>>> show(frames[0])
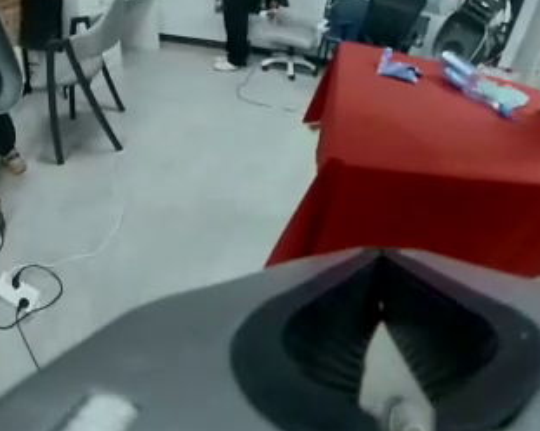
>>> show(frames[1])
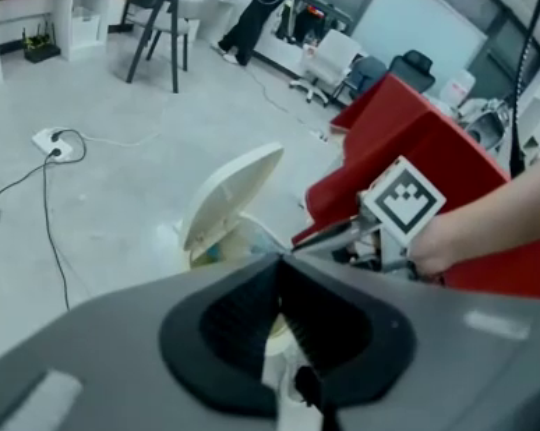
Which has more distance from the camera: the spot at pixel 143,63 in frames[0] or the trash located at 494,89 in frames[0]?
The spot at pixel 143,63 in frames[0].
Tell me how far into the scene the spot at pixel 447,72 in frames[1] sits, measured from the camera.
Roughly 6.2 feet.
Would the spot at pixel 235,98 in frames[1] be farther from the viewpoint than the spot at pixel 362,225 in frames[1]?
Yes.
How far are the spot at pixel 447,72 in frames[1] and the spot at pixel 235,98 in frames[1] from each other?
Roughly 9.6 feet.
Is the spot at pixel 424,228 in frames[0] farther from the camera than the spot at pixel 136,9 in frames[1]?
No.
